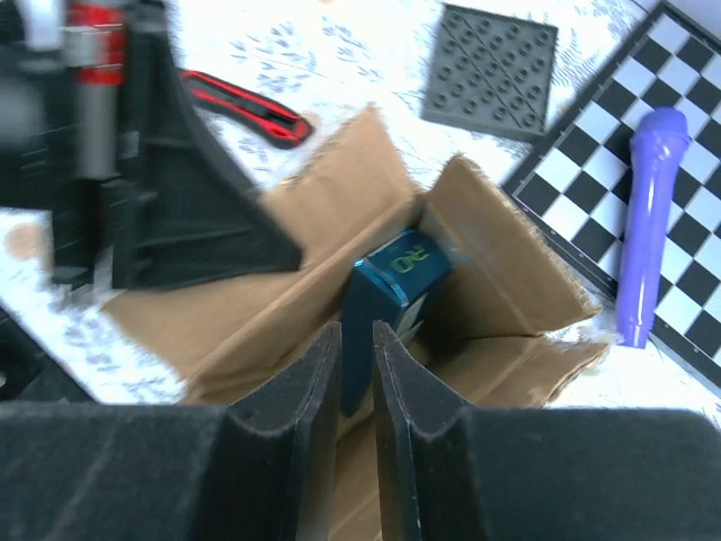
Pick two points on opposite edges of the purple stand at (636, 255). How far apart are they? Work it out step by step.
Real size: about 22.0 cm
Opposite edges: (620, 335), (667, 109)
Apparent size = sqrt((667 - 620)^2 + (335 - 109)^2) = 231 px
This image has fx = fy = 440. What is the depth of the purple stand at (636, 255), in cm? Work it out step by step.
Distance = focal length * real size / apparent size = 440 * 22.0 / 231 = 41.9 cm
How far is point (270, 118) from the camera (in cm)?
45.7
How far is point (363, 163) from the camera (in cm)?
21.1
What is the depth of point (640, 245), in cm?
41.0
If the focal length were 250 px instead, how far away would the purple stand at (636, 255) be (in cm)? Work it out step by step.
Distance = focal length * real size / apparent size = 250 * 22.0 / 231 = 23.8 cm
